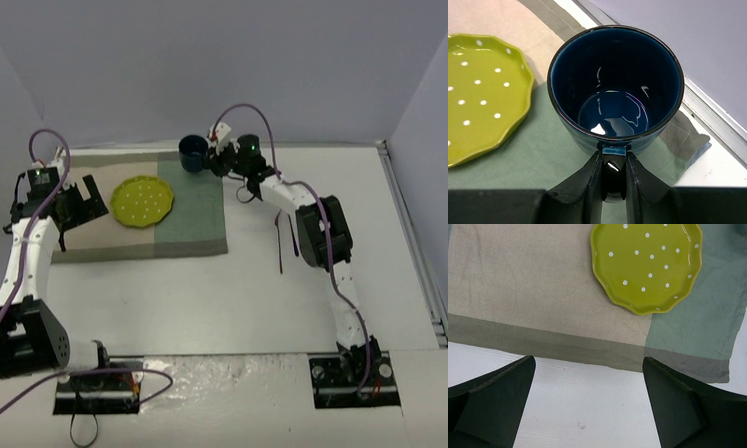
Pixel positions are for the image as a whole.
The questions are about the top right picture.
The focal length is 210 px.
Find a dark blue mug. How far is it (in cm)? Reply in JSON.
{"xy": [615, 84], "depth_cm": 18.9}
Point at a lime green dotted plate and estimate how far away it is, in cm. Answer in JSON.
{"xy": [477, 93], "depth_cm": 26.5}
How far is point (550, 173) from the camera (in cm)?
23.0
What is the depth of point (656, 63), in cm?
15.2
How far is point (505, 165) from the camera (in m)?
0.229
